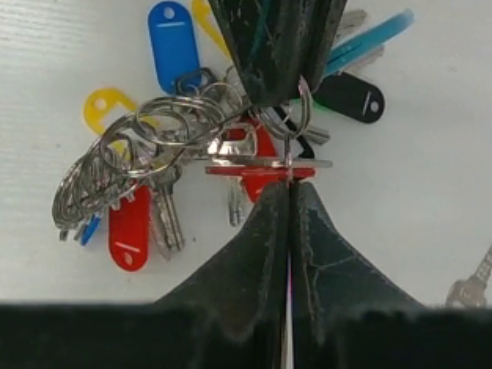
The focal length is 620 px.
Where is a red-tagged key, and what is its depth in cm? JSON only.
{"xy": [129, 220], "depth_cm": 28.6}
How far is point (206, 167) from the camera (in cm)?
30.6
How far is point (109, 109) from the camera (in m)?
0.293
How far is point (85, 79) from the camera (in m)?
0.292
